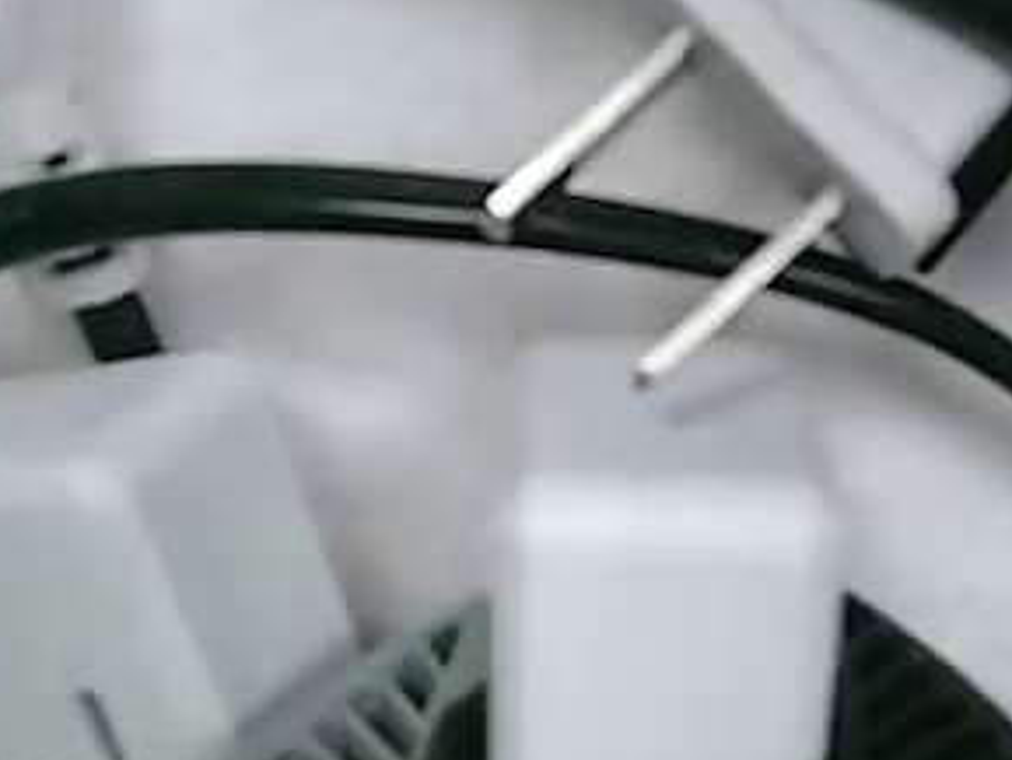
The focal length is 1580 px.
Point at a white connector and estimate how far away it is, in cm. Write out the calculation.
Location: (670, 576)
Opposite edges: (490, 724), (823, 734)
Size in the image = sqrt((823 - 490)^2 + (734 - 724)^2) = 333 px
Actual size ≈ 2.1 cm
Depth = focal length * actual size / size in the image = 1580 * 2.1 / 333 = 10.0 cm
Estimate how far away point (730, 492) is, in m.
0.096
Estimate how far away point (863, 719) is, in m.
0.108
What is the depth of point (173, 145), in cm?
11.7
